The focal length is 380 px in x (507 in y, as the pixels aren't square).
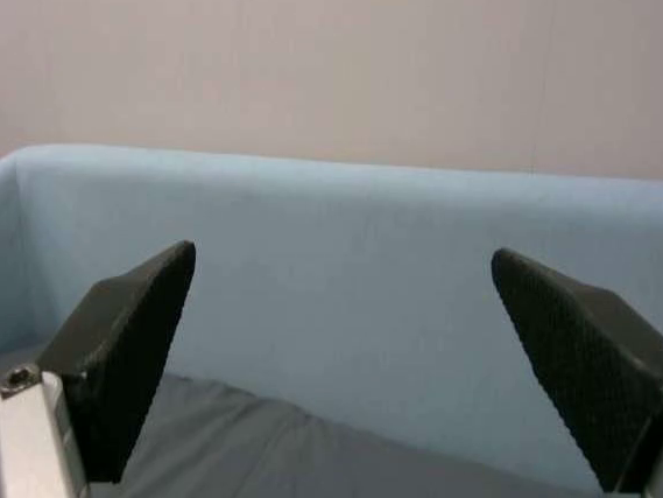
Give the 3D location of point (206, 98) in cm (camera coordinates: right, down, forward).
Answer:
(-25.0, -22.4, 74.5)

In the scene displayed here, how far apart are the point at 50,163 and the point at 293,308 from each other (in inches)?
19.43

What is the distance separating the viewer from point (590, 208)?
46.8 centimetres

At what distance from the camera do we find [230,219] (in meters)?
0.571

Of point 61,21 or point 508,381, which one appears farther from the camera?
point 61,21

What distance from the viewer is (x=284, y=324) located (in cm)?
59.0

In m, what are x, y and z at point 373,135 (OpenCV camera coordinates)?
(0.075, -0.154, 0.698)

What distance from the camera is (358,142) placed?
0.705 metres

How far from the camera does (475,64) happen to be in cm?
64.4

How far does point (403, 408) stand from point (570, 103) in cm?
45.1

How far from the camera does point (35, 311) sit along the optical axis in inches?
28.28

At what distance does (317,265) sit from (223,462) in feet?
0.883

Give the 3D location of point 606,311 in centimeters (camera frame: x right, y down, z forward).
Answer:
(6.5, 1.1, 9.2)

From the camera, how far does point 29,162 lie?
0.678 metres

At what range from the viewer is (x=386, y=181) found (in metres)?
0.527

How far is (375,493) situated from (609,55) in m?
0.611

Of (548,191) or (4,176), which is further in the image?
(4,176)

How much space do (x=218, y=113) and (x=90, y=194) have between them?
0.851ft

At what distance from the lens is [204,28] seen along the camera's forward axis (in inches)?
28.36

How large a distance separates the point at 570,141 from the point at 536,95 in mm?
79
